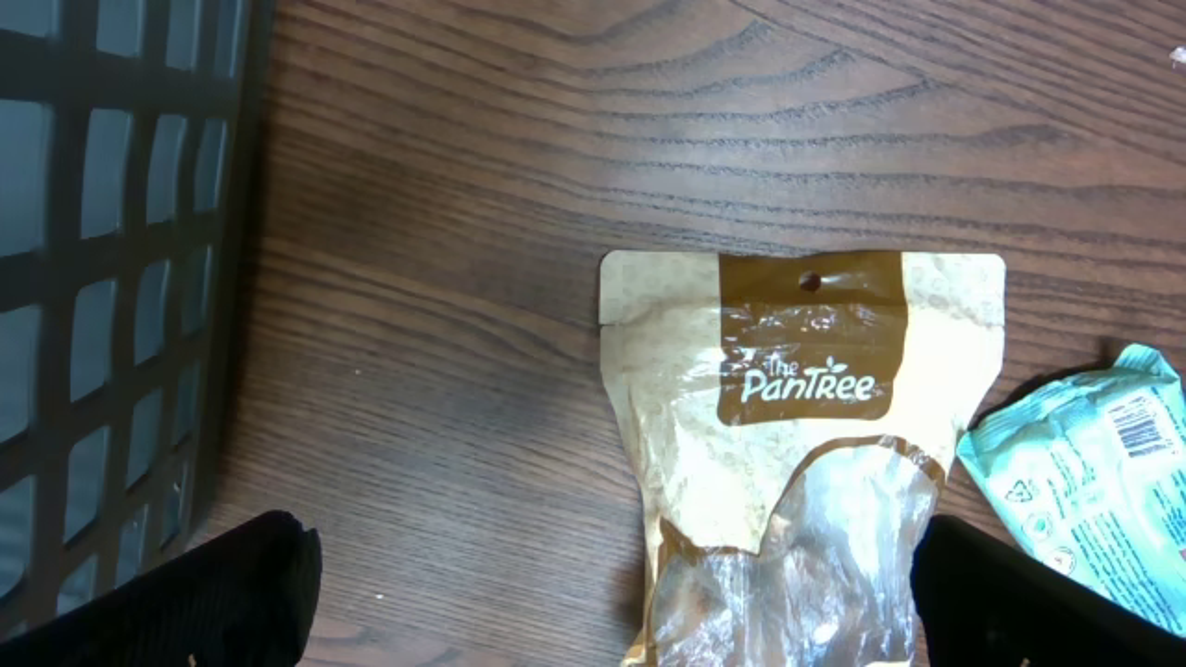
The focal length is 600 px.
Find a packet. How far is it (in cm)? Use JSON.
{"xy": [801, 369], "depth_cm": 21.7}
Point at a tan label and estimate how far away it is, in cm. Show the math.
Pixel: (812, 308)
Opposite edges: (809, 257), (814, 417)
Size in pixels = √((814 - 809)² + (417 - 257)²) = 160 px
Real size ≈ 5.9 cm
Distance = focal length × real size / size in pixels = 600 × 5.9 / 160 = 22.1 cm
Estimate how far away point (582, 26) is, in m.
0.204
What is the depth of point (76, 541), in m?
0.145
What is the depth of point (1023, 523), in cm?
23.4
